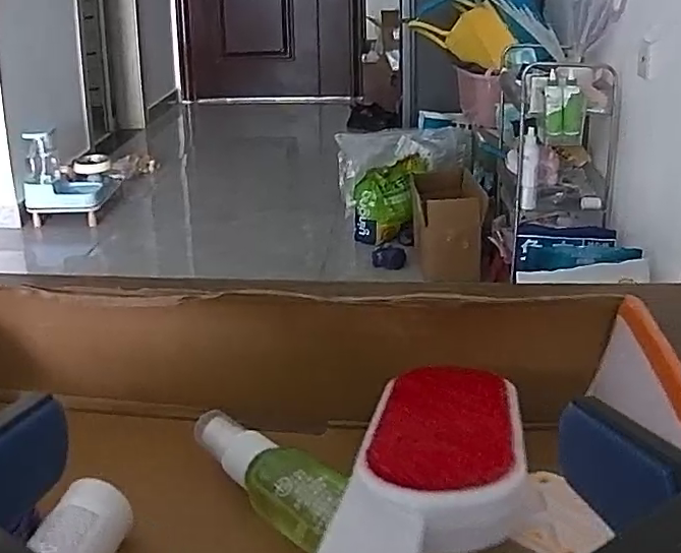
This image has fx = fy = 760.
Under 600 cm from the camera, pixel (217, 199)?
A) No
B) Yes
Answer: B
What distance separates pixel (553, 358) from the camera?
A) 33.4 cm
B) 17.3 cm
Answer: A
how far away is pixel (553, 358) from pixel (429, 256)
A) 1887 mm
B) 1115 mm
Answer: A
